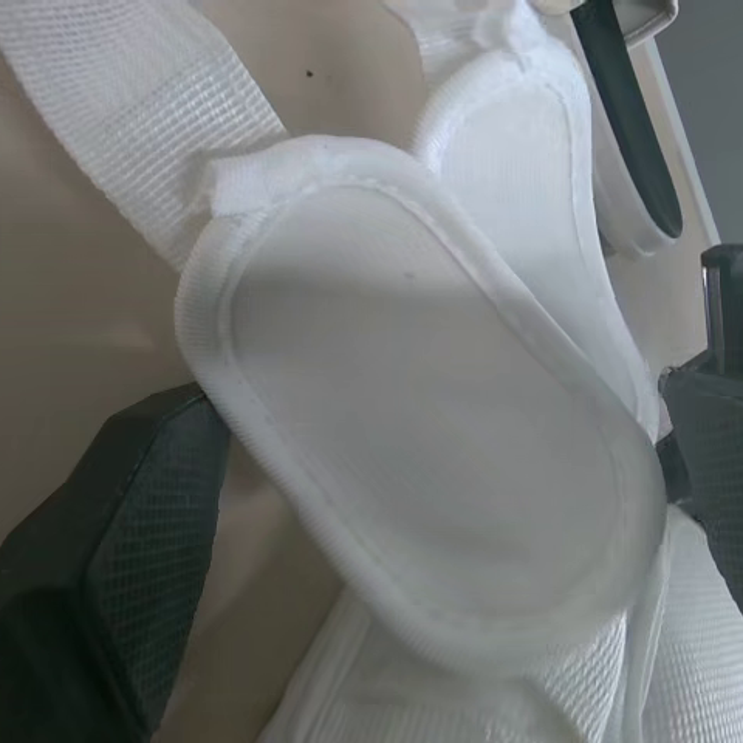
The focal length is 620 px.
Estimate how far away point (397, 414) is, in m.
0.094
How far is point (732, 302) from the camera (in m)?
0.192
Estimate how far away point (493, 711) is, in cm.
8.3
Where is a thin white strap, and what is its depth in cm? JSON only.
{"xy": [138, 84], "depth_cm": 10.0}
